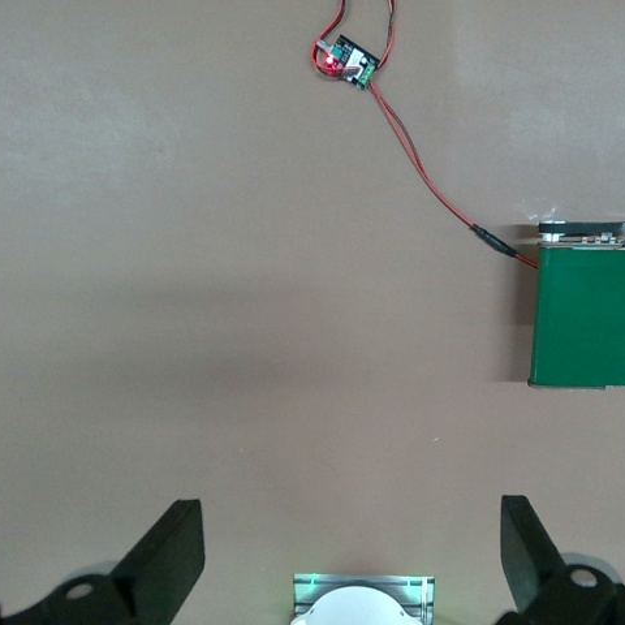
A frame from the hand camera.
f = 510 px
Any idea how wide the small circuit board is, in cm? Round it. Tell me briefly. Close to 3 cm.
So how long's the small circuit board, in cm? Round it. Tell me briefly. Somewhere around 5 cm.
